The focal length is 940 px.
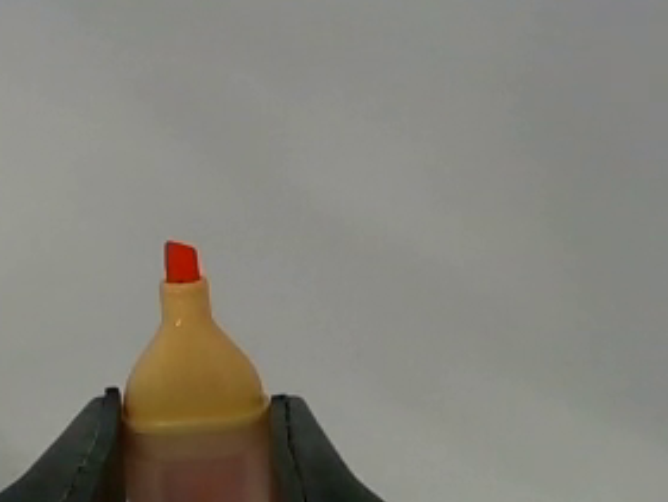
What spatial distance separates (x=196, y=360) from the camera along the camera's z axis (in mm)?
134

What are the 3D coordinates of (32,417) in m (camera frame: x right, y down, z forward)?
(-0.128, 0.070, 0.385)

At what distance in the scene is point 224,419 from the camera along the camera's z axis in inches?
5.27

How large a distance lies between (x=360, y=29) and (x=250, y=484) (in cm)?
24.8

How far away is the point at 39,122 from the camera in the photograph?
432 mm

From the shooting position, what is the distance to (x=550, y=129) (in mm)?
309

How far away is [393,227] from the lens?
1.072ft

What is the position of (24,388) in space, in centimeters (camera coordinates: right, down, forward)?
(-13.3, 5.9, 39.1)

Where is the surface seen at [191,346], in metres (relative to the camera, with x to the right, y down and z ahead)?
(-0.021, 0.014, 0.134)

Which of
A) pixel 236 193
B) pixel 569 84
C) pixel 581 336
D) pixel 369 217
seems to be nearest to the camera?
pixel 581 336

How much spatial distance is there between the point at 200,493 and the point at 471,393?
175 millimetres

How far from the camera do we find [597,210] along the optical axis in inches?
11.62

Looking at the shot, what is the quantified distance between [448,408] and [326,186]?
0.305ft

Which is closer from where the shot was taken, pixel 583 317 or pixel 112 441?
pixel 112 441

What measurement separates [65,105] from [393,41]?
6.49 inches

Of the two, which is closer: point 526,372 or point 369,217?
point 526,372

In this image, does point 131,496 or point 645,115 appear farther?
point 645,115

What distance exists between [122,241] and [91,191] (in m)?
0.033

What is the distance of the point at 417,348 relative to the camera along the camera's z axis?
311 mm

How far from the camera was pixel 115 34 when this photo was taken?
16.60 inches

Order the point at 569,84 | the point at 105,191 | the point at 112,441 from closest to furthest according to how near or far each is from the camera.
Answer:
the point at 112,441 < the point at 569,84 < the point at 105,191

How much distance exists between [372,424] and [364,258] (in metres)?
0.058

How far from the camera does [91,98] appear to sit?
1.371ft
